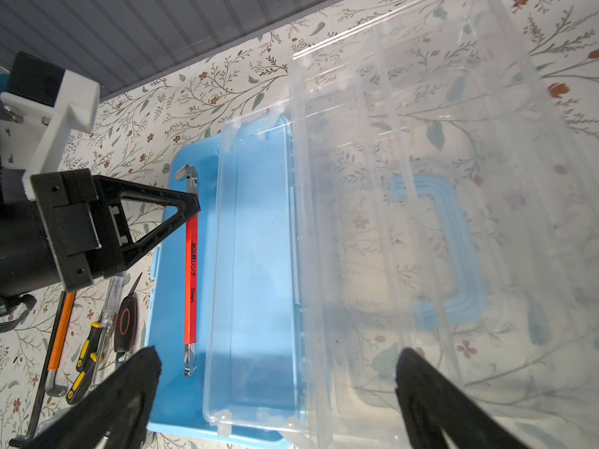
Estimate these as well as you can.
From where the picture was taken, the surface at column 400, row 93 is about 29.8 cm away.
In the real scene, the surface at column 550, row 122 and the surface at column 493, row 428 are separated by 27.6 cm, point to point.
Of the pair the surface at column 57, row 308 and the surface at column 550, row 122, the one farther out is the surface at column 57, row 308.
